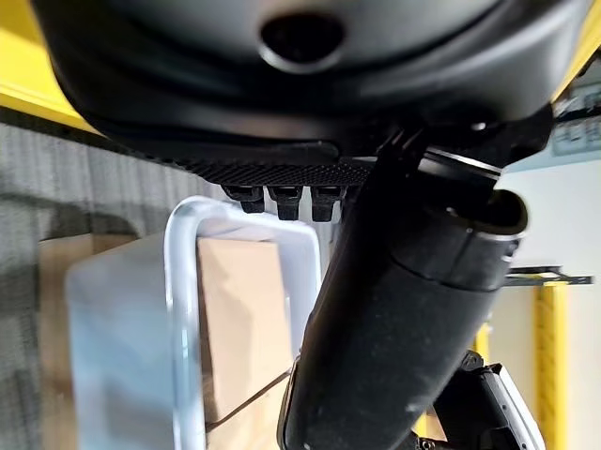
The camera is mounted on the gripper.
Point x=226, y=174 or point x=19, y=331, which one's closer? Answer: point x=226, y=174
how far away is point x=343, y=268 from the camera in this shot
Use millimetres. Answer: around 70mm
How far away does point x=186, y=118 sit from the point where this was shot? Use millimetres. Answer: around 49mm
